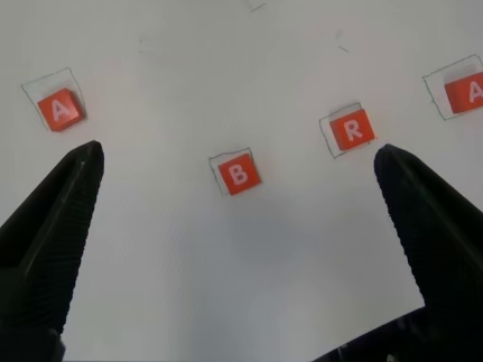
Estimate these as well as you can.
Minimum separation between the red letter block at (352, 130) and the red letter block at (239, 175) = 3.1 inches
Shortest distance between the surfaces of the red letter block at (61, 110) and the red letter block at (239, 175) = 5.2 inches
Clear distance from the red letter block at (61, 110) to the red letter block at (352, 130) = 9.0 inches
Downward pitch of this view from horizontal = 84°
